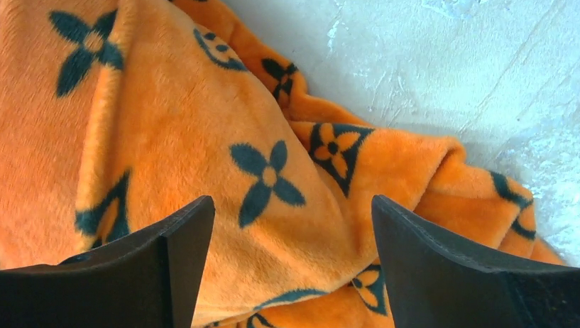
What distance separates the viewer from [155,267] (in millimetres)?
88

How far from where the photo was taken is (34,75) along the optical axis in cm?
15.5

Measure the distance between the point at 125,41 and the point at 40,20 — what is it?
0.039 m

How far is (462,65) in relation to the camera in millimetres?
193

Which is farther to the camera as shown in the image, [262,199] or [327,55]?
[327,55]

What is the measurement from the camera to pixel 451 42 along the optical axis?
0.193 m

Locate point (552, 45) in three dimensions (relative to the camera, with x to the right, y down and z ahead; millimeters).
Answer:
(146, -66, 168)

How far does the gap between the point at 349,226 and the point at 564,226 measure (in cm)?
13.3

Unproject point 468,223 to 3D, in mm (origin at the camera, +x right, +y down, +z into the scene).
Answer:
(104, 35, 176)

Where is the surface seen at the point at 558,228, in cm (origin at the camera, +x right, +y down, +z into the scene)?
(16.9, 4.1, 18.8)

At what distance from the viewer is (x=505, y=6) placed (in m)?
0.175

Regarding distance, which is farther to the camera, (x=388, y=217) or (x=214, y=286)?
(x=214, y=286)

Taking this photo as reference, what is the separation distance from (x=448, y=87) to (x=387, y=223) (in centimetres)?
12.5

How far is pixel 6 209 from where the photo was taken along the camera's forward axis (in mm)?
153

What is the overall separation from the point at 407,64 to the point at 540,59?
2.89 inches

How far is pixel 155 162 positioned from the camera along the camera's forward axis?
161 millimetres

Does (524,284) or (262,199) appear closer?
(524,284)

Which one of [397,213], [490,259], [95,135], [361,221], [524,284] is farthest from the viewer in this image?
[361,221]

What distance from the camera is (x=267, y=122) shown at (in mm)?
197

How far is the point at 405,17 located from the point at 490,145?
0.101 metres

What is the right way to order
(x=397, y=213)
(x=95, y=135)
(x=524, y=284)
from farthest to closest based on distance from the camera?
(x=95, y=135), (x=397, y=213), (x=524, y=284)

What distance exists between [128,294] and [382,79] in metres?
0.204

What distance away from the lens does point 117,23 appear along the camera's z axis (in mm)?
171
